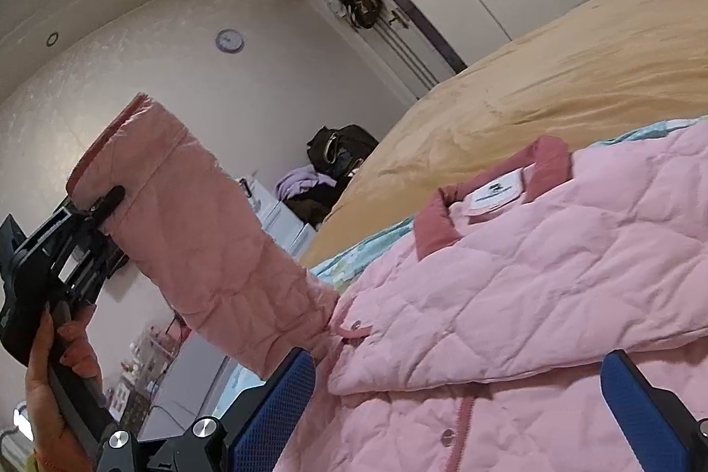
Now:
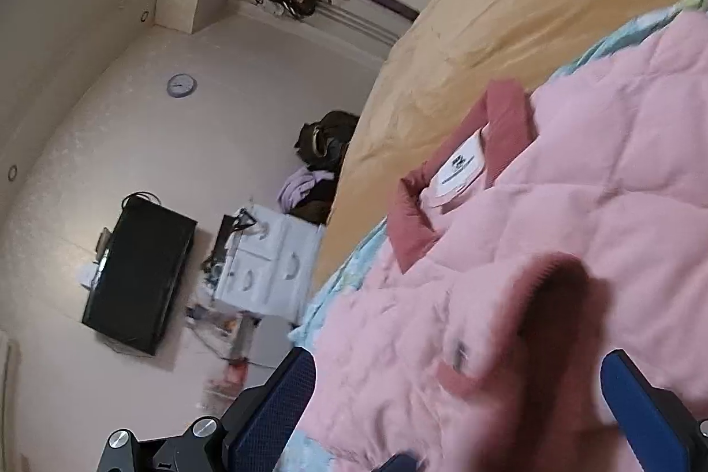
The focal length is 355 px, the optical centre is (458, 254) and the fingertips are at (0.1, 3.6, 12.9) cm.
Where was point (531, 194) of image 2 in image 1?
[565, 210]
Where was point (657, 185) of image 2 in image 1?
[661, 219]
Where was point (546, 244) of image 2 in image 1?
[575, 240]
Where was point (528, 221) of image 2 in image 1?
[559, 225]
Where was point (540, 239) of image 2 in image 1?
[568, 237]
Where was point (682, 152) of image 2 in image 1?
[680, 202]
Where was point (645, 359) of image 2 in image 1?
[639, 306]
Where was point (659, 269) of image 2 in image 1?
[655, 259]
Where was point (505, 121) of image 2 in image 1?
[552, 164]
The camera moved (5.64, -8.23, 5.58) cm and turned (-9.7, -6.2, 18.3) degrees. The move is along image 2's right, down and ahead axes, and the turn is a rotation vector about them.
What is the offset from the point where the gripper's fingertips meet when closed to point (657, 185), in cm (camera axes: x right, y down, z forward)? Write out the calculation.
Same point in image 1: (661, 219)
Lens distortion: too large to triangulate
Depth by eye ≈ 15.4 cm
Right of the camera ≈ 9.9 cm
Down from the camera ≈ -3.5 cm
From the fingertips = (right, down, depth) - fingertips = (9.9, -3.5, 15.4) - (0.1, 3.6, 12.9) = (9.8, -7.1, 2.5) cm
Is that point where the fingertips would close? no
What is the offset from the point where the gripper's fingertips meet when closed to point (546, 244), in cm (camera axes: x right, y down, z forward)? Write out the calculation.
Same point in image 1: (575, 240)
Lens distortion: small
Corrected for the turn = (575, 240) rotated by (9.7, 6.2, -18.3) degrees = (602, 132)
Parallax in y = 132 - 244 = -112 px
Pixels from centre = 132 - 254 = -122 px
Depth = (focal length * move down - pixels from centre * move ahead) / parallax = (355 * (-8.23) - (-122) * 5.58) / (-112) = (-2921.65 - (-680.76)) / (-112) = -2240.89 / (-112) = 20.0 cm
Right of the camera = (x - centre x) * depth / focal length = (546 - 458) * 20.0 / 355 = 5.0 cm
Down from the camera = (y - centre y) * depth / focal length = (244 - 254) * 20.0 / 355 = -0.6 cm
From the fingertips = (right, down, depth) - fingertips = (5.0, -0.6, 20.0) - (0.1, 3.6, 12.9) = (4.9, -4.2, 7.1) cm
Is that point where the fingertips would close? no
